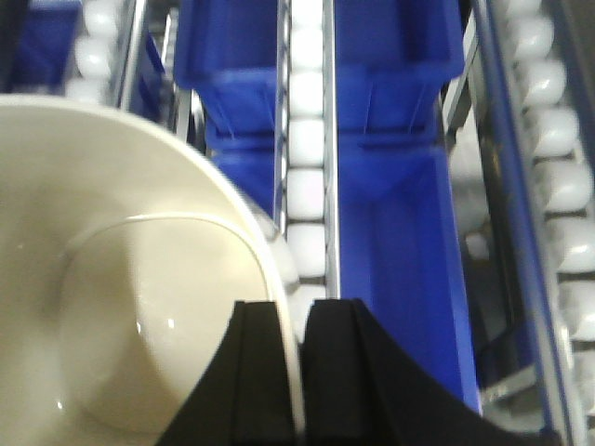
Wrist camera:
the white bin located at (139,308) or pixel (60,154) in front: Pixel (60,154).
pixel (330,121) or pixel (32,344) in front: Pixel (32,344).
pixel (414,399) or pixel (117,225) in front: Pixel (414,399).
pixel (574,55) or pixel (363,187) in front: Pixel (574,55).
the white bin located at (139,308) / pixel (574,55) distance: 354 mm.
